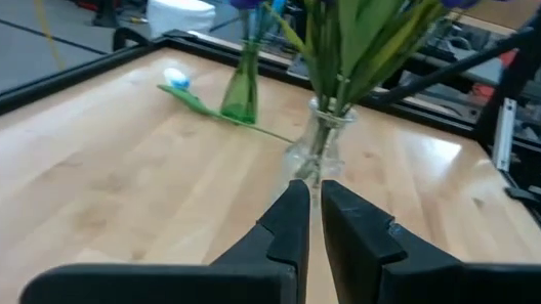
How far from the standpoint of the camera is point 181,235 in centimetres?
32.0

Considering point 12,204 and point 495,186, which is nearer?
point 12,204

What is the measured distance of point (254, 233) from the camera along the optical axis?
70mm

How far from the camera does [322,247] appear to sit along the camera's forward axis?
34.8 centimetres

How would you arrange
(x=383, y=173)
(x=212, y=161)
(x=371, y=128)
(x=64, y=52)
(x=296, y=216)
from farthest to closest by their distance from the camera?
(x=64, y=52)
(x=371, y=128)
(x=383, y=173)
(x=212, y=161)
(x=296, y=216)

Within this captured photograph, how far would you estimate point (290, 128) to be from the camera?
21.94 inches

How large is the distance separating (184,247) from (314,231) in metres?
0.14

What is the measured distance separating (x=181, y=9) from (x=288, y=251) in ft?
8.09

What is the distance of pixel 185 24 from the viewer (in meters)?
2.29

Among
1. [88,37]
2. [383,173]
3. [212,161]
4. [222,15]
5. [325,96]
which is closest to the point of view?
[325,96]

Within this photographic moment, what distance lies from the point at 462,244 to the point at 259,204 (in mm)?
256

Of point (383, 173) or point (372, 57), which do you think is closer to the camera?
point (372, 57)

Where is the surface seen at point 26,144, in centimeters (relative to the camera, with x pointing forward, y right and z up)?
(37.7, -27.3, 0.8)

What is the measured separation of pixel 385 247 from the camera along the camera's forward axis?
0.06 metres

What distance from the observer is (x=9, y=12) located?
3166 millimetres

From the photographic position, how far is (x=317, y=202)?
0.36m

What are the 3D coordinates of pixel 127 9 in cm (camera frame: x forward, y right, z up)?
(391.3, -168.7, 168.5)

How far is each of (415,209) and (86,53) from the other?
3068mm

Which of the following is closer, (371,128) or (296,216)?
(296,216)

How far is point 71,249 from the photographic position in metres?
0.28

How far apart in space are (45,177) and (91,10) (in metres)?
4.25

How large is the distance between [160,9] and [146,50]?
1.85m

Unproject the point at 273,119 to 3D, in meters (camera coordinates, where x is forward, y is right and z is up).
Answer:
(0.572, 0.005, 0.057)
